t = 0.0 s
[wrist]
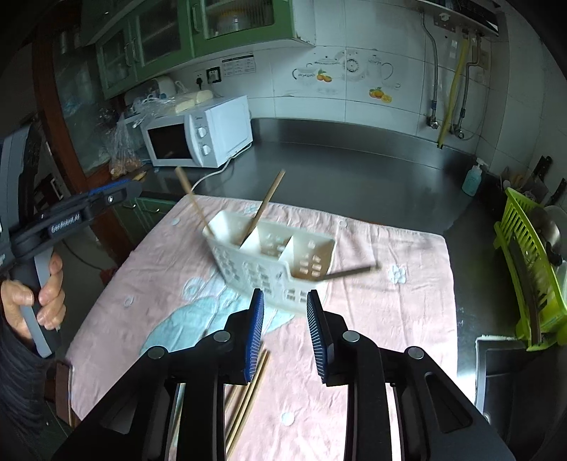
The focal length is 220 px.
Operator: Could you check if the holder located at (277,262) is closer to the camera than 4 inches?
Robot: No.
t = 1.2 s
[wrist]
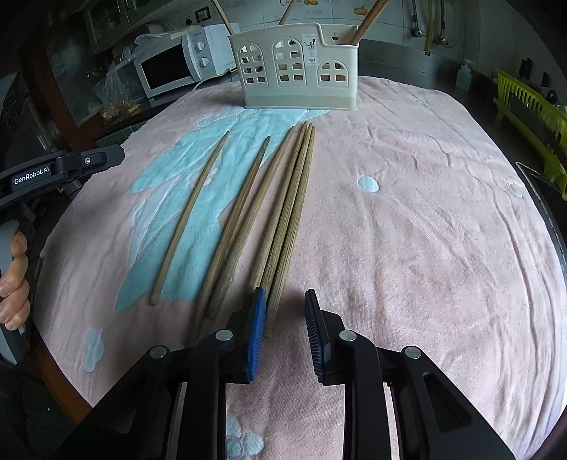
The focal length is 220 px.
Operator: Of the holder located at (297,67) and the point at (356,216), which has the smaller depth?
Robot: The point at (356,216).
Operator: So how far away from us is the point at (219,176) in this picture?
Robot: Roughly 8.6 inches.
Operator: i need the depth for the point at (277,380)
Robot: Roughly 4.1 inches.
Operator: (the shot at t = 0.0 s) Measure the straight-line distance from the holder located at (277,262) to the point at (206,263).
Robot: Roughly 9.7 inches.
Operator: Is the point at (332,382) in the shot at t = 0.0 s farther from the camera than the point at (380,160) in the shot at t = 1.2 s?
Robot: No.
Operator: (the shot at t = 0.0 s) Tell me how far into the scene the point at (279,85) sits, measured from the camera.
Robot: Roughly 31.7 inches.
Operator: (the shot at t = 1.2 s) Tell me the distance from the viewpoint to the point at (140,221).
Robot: Roughly 7.8 inches.
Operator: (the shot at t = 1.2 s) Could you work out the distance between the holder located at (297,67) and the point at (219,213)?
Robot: Roughly 9.7 inches.
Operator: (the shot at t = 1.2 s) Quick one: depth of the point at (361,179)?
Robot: Roughly 7.3 inches.
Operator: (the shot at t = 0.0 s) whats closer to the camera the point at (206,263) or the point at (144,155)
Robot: The point at (206,263).
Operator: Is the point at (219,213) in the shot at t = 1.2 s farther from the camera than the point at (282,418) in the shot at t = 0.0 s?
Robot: No.
